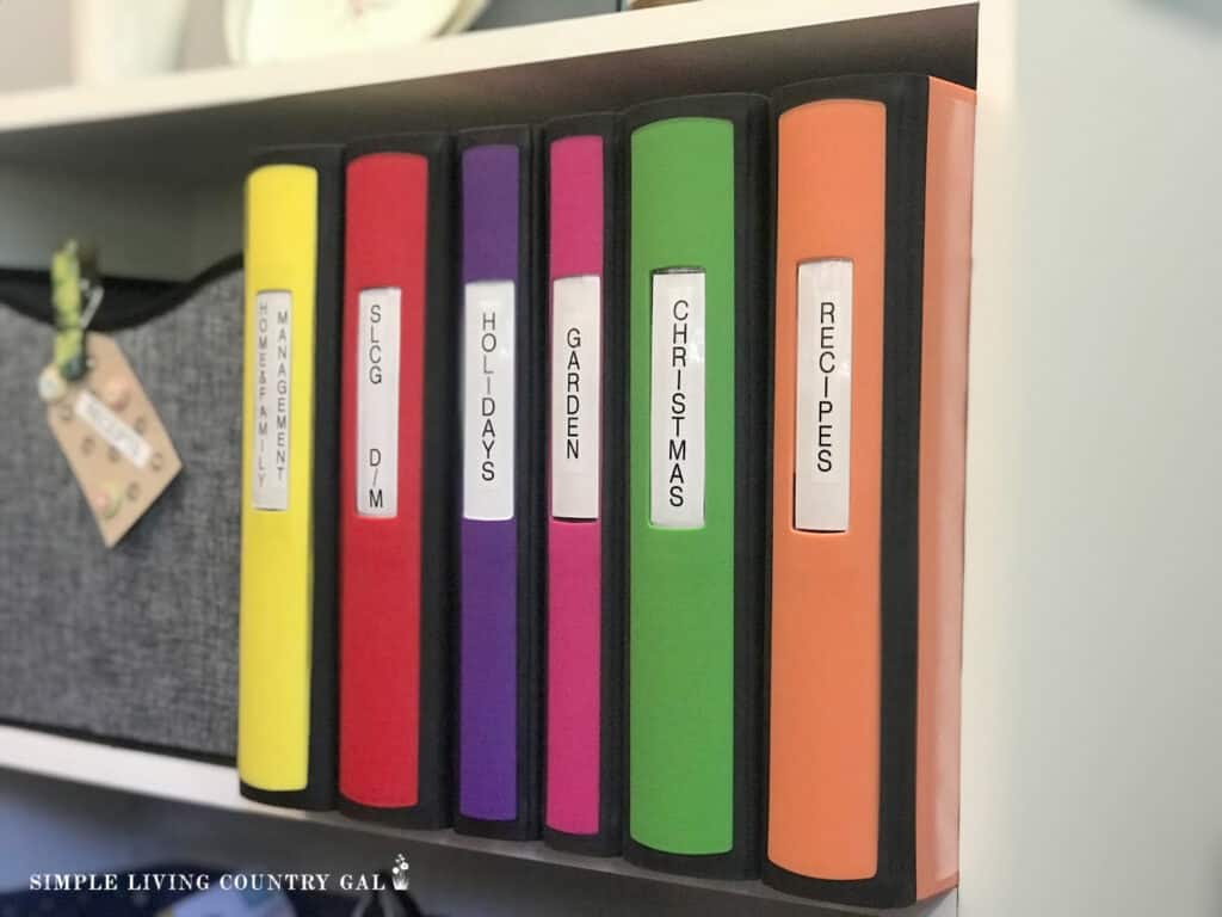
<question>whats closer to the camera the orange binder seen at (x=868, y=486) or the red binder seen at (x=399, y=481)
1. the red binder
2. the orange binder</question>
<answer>2</answer>
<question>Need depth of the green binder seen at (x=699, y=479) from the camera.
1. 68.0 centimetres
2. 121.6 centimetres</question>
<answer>1</answer>
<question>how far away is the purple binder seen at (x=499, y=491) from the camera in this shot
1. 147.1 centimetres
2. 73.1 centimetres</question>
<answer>2</answer>
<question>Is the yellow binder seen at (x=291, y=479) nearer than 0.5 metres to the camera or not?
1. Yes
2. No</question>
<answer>2</answer>
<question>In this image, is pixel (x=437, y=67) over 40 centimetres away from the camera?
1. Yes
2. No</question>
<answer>1</answer>
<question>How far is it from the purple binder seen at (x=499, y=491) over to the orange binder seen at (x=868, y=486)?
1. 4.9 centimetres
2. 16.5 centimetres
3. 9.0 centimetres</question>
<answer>2</answer>
